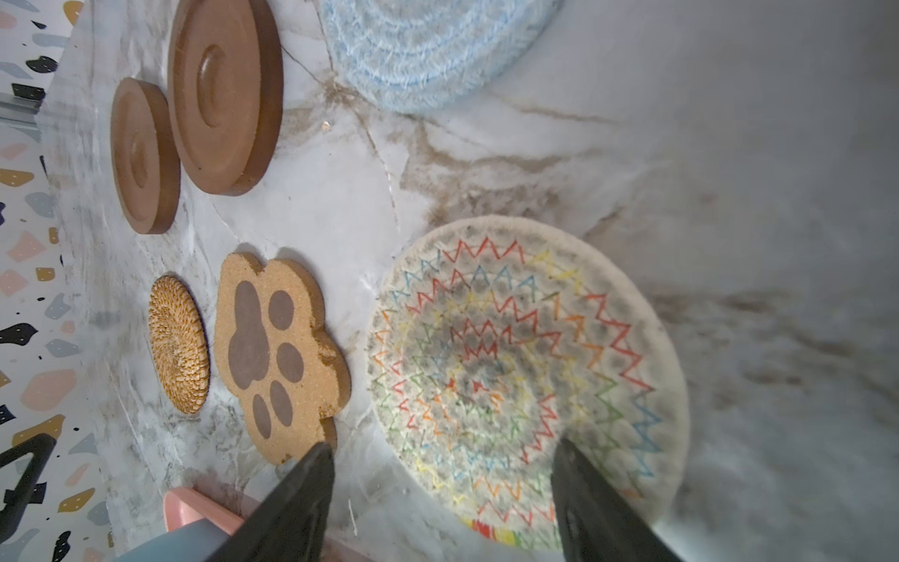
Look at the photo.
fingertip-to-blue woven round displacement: Left: 0.010 m, up: 0.104 m, forward: 0.065 m
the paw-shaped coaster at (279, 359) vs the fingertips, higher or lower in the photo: Higher
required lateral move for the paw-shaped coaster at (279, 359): Left
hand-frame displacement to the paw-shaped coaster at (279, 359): Left: 0.090 m, down: 0.026 m, forward: 0.072 m
